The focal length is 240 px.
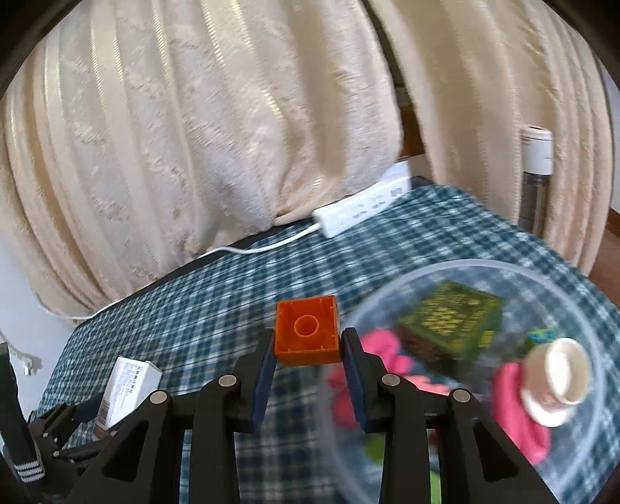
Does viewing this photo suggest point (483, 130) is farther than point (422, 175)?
No

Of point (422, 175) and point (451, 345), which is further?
point (422, 175)

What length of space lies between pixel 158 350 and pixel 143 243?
0.291 m

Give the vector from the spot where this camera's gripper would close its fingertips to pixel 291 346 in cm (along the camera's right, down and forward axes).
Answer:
(-1.0, -0.2, -2.0)

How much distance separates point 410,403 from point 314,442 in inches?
4.95

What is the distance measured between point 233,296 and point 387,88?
0.405 m

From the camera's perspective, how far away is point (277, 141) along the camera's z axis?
1.165ft

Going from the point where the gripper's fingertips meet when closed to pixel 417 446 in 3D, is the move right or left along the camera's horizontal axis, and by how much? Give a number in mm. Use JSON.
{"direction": "right", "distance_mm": 26}

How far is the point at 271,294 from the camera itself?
12.26 inches

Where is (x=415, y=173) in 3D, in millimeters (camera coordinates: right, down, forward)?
(235, -224, 469)

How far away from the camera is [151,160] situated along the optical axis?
351mm

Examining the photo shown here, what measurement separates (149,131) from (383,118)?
420 millimetres

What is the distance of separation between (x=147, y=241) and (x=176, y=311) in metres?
0.218

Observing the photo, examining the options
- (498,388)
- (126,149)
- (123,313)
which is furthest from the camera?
(123,313)

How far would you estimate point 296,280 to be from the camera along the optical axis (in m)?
0.319

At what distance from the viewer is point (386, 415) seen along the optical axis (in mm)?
62

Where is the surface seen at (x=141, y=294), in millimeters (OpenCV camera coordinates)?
(-431, 56, 492)

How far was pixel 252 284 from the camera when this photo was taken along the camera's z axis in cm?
34.9

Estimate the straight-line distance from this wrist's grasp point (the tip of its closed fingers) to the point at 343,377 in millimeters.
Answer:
40

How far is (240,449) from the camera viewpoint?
15.4 cm

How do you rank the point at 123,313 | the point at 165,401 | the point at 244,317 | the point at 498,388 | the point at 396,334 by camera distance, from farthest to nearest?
the point at 123,313, the point at 244,317, the point at 396,334, the point at 498,388, the point at 165,401

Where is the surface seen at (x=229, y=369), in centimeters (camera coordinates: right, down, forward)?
(-8.9, 10.4, 23.2)

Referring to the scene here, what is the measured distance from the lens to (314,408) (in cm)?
17.1

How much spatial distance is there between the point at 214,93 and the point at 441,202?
0.408 m

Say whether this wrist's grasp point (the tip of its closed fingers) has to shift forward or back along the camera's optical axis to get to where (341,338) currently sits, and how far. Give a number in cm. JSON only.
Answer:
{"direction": "back", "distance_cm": 1.8}

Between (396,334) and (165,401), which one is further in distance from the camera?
(396,334)

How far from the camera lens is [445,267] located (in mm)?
197
